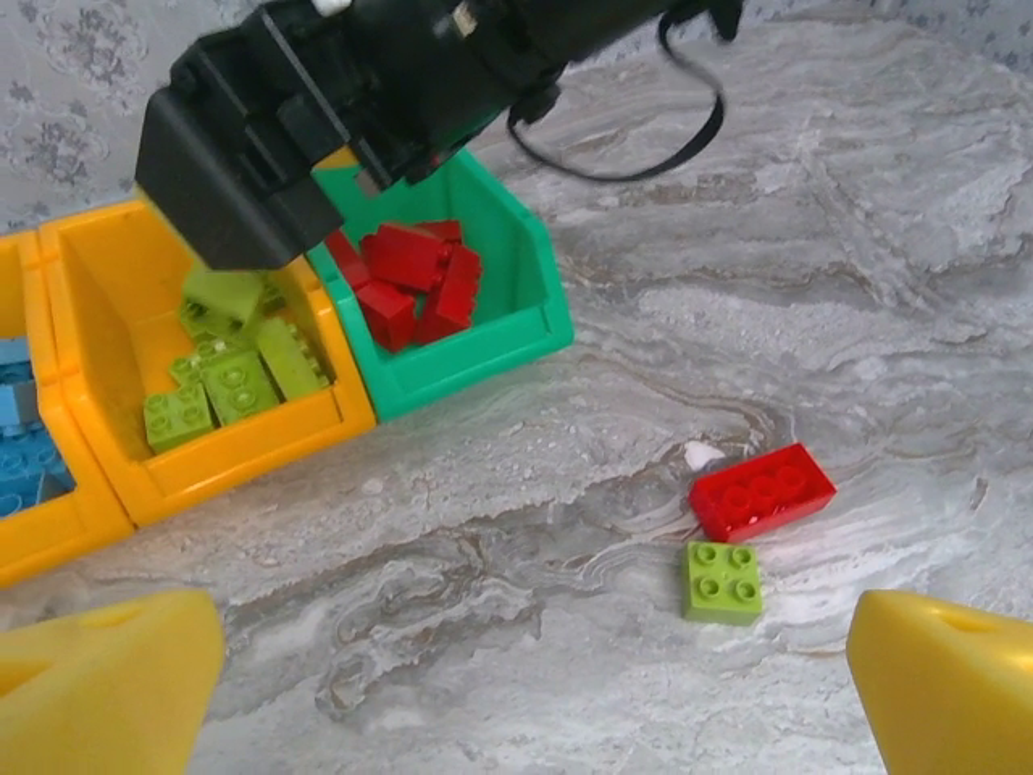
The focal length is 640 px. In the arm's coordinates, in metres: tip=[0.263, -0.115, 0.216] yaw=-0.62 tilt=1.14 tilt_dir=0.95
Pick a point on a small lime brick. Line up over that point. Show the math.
Small lime brick: at (722, 573)
Spot straight below the gripper: below the image
Offset right in the image ~ 0.087 m
Offset up in the image ~ 0.089 m
Image right, in the arm's axes = (cos(yaw), sin(yaw)) = (cos(-0.62), sin(-0.62)) = (0.814, -0.581)
Image up, in the arm's axes = (-sin(yaw), cos(yaw)) = (0.581, 0.814)
Move = offset right * image right + offset up * image up = 0.087 * (0.814, -0.581) + 0.089 * (0.581, 0.814) = (0.123, 0.022) m
Goal = tip + move = (0.263, -0.115) + (0.123, 0.022) = (0.386, -0.093) m
Length of the move = sqrt(0.123**2 + 0.022**2) = 0.125 m
Already lined up (within 0.02 m)? 0.125 >= 0.02, so no
